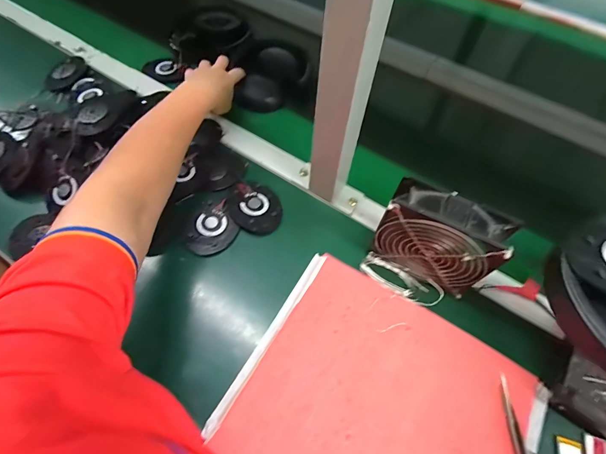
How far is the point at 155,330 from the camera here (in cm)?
36.1

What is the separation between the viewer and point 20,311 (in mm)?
190

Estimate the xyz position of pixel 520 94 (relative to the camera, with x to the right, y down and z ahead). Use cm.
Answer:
(54.9, -33.4, 82.0)

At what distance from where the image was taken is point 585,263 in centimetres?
27.0

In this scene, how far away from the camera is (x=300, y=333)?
356 mm

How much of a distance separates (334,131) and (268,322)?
223mm

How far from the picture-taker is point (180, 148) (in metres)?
0.368

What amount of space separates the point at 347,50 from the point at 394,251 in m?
0.213

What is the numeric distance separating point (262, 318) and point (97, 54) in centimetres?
56.7

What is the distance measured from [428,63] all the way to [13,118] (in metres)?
0.696

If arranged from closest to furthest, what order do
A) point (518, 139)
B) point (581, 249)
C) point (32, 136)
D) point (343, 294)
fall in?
point (581, 249), point (343, 294), point (32, 136), point (518, 139)

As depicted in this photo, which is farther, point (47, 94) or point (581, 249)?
point (47, 94)

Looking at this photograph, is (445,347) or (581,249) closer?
(581,249)

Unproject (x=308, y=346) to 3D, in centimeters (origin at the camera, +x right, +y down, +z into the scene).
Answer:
(0.5, 12.9, 35.0)

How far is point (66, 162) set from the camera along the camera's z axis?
0.405 metres

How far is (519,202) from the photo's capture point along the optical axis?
0.755m

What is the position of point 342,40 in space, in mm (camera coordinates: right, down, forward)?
(33, -153, 267)

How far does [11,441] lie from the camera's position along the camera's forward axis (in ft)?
0.481

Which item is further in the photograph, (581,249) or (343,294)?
(343,294)

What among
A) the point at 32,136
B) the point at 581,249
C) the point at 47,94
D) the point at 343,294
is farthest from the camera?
the point at 47,94

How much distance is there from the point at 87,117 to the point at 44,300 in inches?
13.23

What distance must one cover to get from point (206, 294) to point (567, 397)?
39.1cm

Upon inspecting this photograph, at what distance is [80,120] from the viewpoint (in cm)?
43.5
